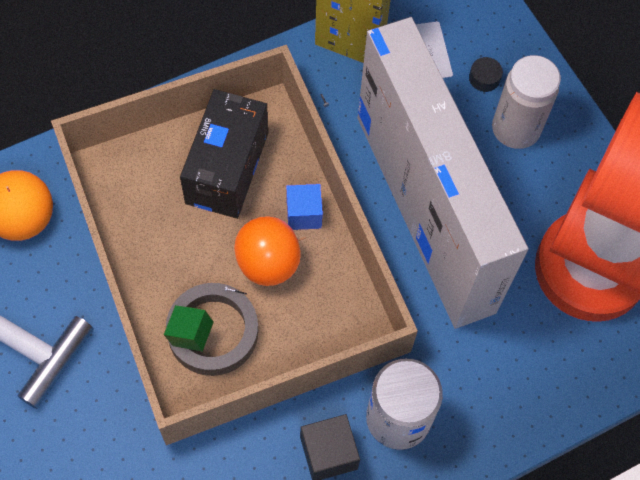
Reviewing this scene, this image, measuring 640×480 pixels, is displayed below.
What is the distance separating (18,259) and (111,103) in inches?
8.55

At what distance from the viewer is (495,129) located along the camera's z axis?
1.411 metres

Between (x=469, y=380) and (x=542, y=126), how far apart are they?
32.9 centimetres

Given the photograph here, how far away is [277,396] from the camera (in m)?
1.255

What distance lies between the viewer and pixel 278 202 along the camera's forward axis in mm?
1378

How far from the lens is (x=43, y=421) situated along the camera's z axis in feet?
4.147

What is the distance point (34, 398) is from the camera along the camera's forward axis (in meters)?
1.250

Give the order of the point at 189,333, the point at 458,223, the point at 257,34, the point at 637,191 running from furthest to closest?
the point at 257,34 > the point at 189,333 > the point at 458,223 > the point at 637,191

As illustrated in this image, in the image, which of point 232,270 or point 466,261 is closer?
point 466,261

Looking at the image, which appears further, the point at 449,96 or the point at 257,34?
the point at 257,34

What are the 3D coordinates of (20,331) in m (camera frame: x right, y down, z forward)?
(-0.342, 0.104, 1.281)

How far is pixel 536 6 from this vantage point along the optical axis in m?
2.340

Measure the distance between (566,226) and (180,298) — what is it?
0.444 metres

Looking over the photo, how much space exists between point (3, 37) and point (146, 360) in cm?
121.0

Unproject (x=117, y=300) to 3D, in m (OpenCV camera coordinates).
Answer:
(-0.225, 0.067, 1.245)

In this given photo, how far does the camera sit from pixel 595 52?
2.298 metres

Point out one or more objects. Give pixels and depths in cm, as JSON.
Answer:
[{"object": "box", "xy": [437, 175], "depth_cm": 118.1}]

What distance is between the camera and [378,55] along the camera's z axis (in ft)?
4.074
